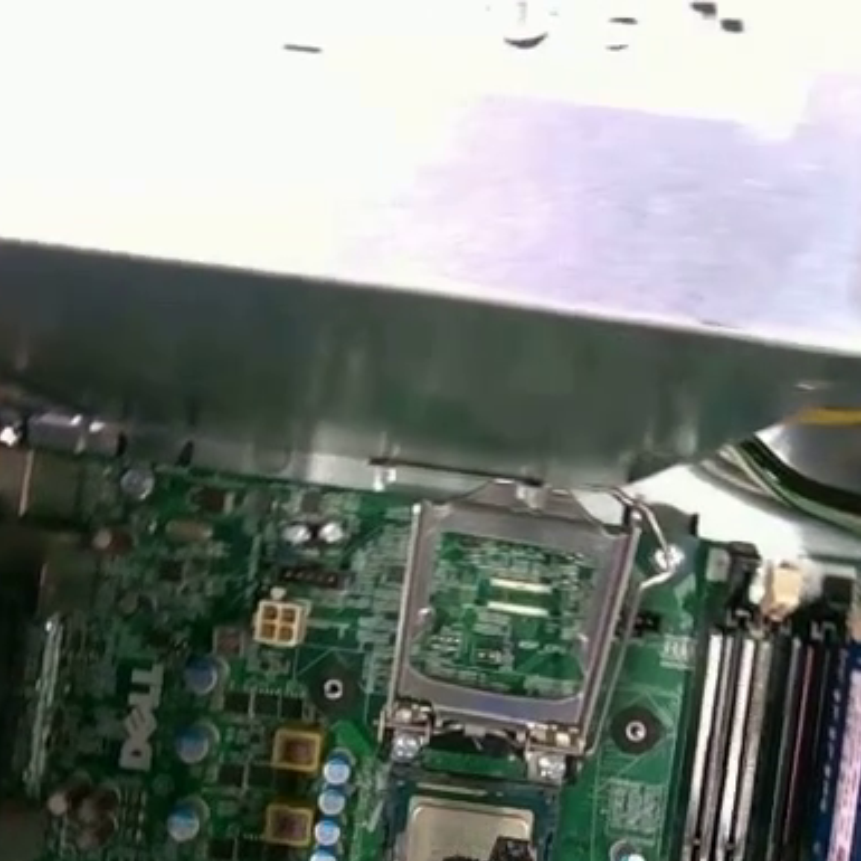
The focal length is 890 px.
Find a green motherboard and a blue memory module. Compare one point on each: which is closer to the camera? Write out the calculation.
Green motherboard: at (244, 817), depth ≈ 21.9 cm
Blue memory module: at (857, 732), depth ≈ 19.6 cm
Compare the depths: 19.6 < 21.9
Answer: blue memory module
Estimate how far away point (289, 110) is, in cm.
7.9
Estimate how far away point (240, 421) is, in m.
0.188
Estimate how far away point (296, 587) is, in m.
0.220
